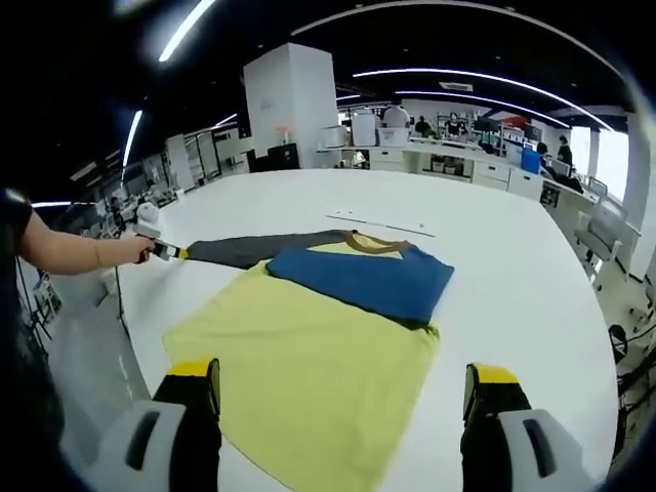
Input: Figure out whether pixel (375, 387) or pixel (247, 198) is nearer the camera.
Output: pixel (375, 387)
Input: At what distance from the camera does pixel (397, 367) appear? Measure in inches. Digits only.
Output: 8.6
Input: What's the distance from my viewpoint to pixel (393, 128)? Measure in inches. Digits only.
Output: 76.9
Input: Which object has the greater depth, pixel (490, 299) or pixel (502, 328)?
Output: pixel (490, 299)
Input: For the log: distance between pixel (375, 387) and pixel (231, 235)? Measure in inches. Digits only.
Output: 21.5
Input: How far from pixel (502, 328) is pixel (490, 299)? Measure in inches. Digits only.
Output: 2.3
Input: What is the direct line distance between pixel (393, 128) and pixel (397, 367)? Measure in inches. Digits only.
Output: 94.9
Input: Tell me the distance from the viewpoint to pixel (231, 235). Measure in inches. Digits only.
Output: 22.2
